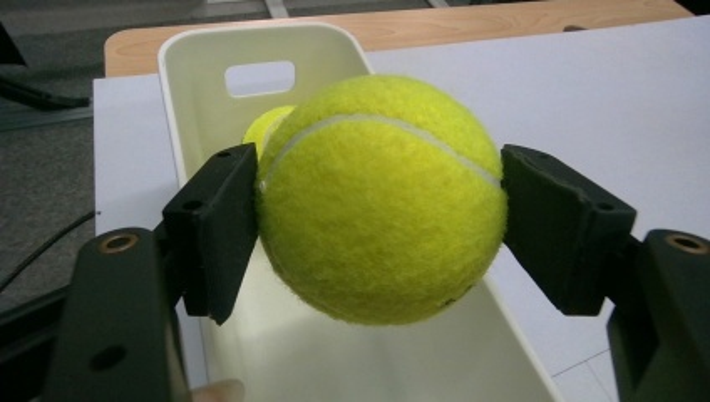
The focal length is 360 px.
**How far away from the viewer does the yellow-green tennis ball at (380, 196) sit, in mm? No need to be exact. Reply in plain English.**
The depth is 81 millimetres.

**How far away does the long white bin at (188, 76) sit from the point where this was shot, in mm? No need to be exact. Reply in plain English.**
Roughly 189 millimetres.

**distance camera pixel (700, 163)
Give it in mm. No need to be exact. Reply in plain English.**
I'd say 331 millimetres.

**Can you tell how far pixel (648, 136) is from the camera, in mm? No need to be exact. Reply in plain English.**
Its depth is about 340 millimetres.

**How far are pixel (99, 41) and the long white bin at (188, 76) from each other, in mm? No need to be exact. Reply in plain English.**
They're about 1453 millimetres apart.

